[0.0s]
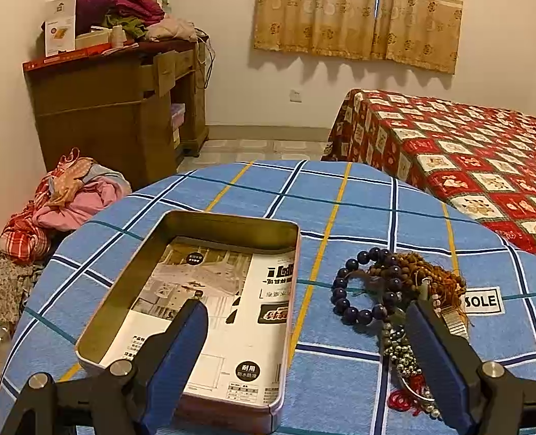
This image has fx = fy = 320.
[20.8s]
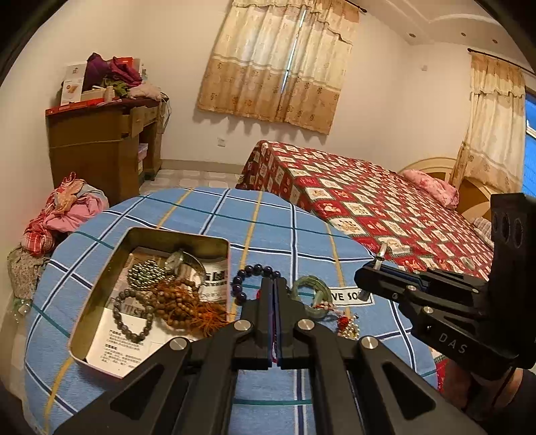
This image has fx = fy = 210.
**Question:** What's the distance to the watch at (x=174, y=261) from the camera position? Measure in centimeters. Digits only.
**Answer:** 24.7

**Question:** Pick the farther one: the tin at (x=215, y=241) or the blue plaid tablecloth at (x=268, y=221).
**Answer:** blue plaid tablecloth

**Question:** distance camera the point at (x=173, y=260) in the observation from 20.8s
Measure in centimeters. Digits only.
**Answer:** 25.0

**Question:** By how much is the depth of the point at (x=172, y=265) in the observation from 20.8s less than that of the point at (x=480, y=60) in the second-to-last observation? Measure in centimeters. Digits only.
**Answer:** 157.3

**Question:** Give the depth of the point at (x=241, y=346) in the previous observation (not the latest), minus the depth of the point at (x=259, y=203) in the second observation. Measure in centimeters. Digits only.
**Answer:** -20.8

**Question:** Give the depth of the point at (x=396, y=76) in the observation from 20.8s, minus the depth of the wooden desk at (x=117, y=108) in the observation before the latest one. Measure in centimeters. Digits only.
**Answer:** 71.3

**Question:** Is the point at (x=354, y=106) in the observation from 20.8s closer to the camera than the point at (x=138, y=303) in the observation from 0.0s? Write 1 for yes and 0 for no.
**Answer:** 0

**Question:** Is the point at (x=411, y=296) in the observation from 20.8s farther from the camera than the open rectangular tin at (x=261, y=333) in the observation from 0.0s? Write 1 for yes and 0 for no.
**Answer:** 0

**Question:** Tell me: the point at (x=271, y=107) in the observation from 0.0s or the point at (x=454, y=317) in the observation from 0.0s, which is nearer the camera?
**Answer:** point at (x=454, y=317) in the observation from 0.0s

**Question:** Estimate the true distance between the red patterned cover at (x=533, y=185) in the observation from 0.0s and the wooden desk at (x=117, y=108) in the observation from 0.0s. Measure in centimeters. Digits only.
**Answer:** 135.3

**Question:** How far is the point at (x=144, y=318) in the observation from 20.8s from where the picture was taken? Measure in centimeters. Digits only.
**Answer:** 18.5

